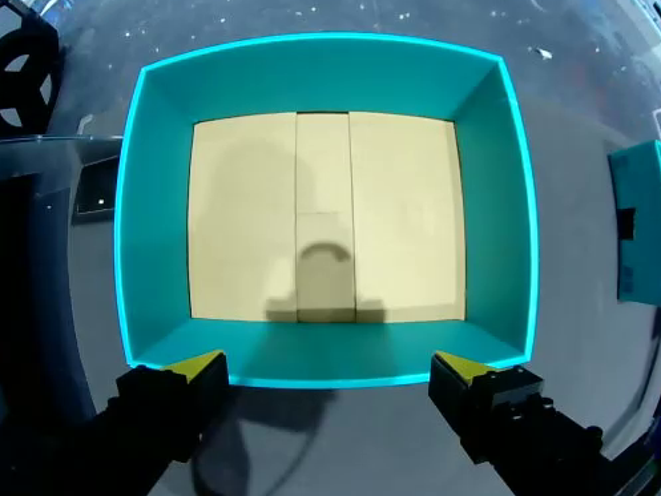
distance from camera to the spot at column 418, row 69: 23.8 cm.
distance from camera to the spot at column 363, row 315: 33.1 cm.
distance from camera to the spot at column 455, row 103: 28.8 cm.
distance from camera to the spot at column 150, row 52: 33.7 cm.
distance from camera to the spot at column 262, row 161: 33.3 cm.
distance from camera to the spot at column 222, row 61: 21.9 cm.
